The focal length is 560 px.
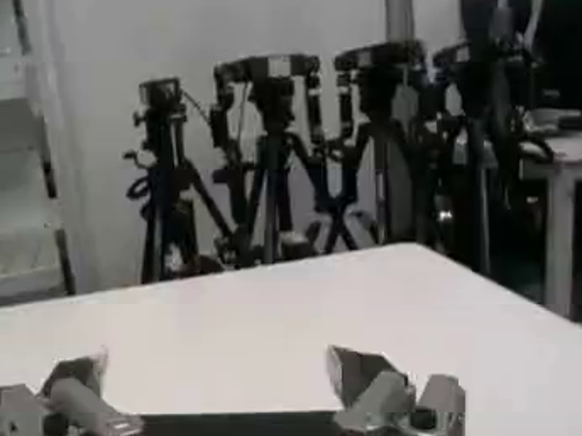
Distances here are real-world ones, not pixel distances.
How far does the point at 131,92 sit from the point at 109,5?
0.241 m

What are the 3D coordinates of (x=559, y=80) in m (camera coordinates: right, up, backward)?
(0.699, 0.361, -1.616)

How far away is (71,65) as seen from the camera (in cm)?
152.2

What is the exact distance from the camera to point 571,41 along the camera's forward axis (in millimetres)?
1543

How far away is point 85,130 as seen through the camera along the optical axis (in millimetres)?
1553

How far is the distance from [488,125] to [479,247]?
0.305m

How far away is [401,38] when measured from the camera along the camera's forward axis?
1.870 meters

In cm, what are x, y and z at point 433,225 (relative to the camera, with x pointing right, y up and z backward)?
(31.5, -1.9, -132.3)

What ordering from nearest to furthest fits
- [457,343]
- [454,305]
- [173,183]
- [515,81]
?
[457,343] < [454,305] < [173,183] < [515,81]

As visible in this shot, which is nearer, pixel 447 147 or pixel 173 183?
pixel 173 183

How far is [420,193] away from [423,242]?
0.387ft

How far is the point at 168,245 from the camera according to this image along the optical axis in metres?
1.176

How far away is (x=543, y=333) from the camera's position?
1.647 feet

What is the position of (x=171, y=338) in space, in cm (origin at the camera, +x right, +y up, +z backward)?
(-11.9, -12.0, -54.2)

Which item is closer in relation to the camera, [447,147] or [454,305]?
[454,305]

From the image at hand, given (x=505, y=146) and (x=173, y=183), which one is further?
(x=505, y=146)

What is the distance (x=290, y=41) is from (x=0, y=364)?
4.768ft

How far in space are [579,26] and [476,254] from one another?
0.613 meters

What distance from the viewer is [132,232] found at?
163.4cm

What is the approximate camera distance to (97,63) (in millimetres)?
1549

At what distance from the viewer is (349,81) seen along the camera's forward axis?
1533 millimetres

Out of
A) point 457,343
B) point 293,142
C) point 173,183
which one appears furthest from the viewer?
point 293,142

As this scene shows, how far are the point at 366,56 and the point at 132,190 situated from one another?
2.099 ft
